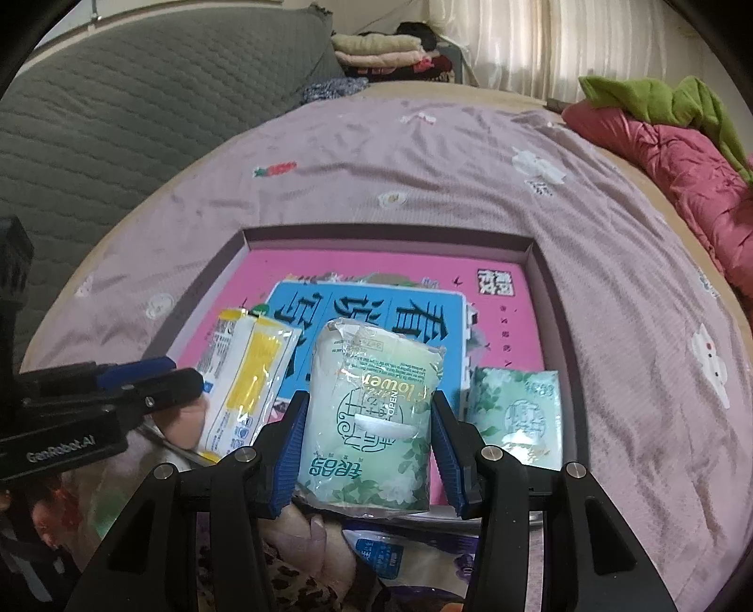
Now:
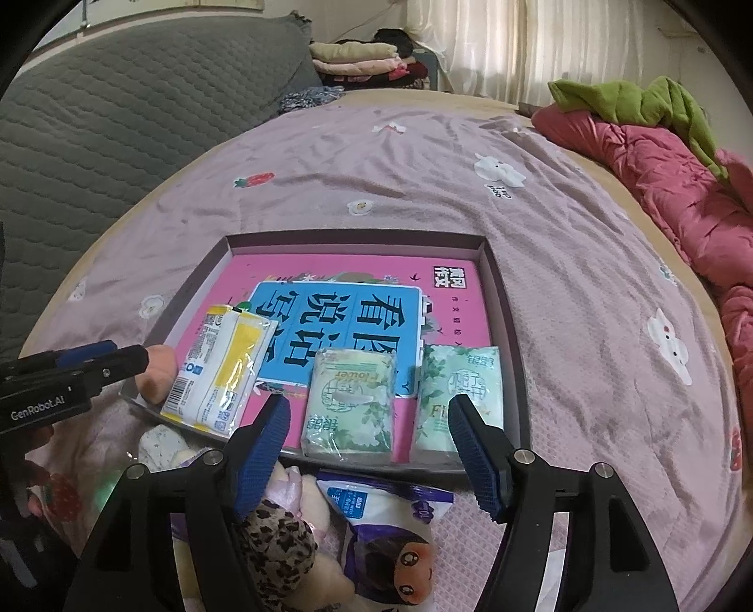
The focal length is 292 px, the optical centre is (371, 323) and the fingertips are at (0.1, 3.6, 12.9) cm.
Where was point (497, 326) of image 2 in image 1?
[550, 342]
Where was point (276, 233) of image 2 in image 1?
[297, 227]
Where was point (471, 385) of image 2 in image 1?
[530, 420]
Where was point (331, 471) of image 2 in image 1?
[360, 519]
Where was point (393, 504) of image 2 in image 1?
[433, 560]
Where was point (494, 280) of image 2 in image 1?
[546, 288]
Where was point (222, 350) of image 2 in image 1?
[235, 363]
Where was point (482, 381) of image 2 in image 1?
[541, 414]
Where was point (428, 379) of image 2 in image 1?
[481, 411]
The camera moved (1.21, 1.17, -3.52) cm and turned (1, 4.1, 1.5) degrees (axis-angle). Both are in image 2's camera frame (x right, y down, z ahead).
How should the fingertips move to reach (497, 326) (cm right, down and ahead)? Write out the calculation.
Same point in image 1: (550, 342)
Lens distortion: too large to triangulate
Estimated depth: about 21.9 cm
Right of the camera: about 10.1 cm
Down from the camera: about 0.3 cm
From the fingertips = (right, down, depth) - fingertips = (10.1, 0.3, 21.9) - (0.1, 3.6, 12.9) = (10.0, -3.3, 9.0) cm
Would closing now pinch that exact spot? no
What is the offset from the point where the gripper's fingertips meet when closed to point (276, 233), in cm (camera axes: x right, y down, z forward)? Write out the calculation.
Same point in image 1: (297, 227)
Lens distortion: small
Without the rotation = (297, 227) rotated by (-1, -4.1, -1.5) degrees = (272, 233)
Disparity in x = 272 - 276 = -4 px, too small to triangulate
Estimated depth: about 30.7 cm
Right of the camera: about -10.8 cm
Down from the camera: about -10.1 cm
From the fingertips = (right, down, depth) - fingertips = (-10.8, -10.1, 30.7) - (0.1, 3.6, 12.9) = (-10.9, -13.7, 17.8) cm
Would closing now pinch that exact spot? no
